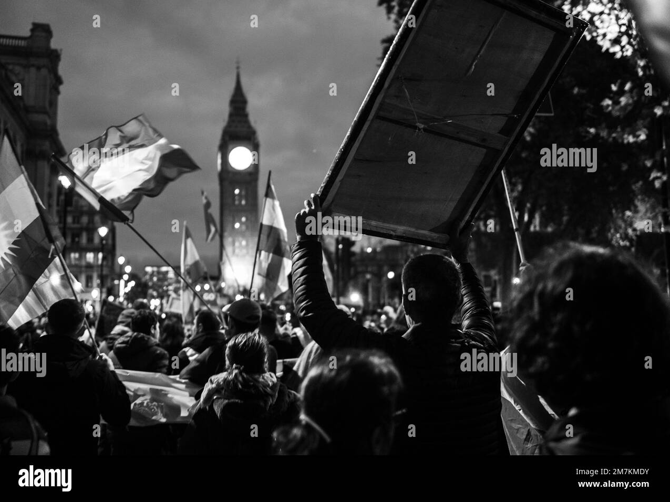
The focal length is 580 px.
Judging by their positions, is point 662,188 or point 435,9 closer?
point 435,9

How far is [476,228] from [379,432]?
32905 mm

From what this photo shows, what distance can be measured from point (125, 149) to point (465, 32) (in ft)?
20.5

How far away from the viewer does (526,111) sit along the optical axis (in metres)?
2.88

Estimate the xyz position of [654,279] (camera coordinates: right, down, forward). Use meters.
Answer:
(0.97, 0.09, 1.76)

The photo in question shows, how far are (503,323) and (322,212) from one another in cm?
119

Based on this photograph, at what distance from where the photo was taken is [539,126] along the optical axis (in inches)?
791

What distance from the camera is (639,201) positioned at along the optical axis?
2554cm

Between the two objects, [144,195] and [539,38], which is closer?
[539,38]

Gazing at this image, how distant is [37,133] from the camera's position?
6327 cm

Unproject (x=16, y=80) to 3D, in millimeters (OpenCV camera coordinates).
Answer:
(-33930, -18226, 61927)

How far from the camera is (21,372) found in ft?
12.8

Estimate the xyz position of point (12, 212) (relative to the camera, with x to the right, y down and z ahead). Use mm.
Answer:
(-3056, -361, 5513)

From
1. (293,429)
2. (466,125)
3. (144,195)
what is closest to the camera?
(293,429)

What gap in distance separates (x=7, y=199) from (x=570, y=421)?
5.56 m

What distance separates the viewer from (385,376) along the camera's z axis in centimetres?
173

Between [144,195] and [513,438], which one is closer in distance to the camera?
[513,438]

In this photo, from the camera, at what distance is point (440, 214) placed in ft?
10.3

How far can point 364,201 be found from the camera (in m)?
2.91

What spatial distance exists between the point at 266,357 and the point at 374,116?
1711 millimetres

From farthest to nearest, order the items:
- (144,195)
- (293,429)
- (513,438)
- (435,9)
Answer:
1. (144,195)
2. (513,438)
3. (435,9)
4. (293,429)

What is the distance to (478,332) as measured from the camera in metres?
2.89

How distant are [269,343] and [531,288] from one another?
558 cm
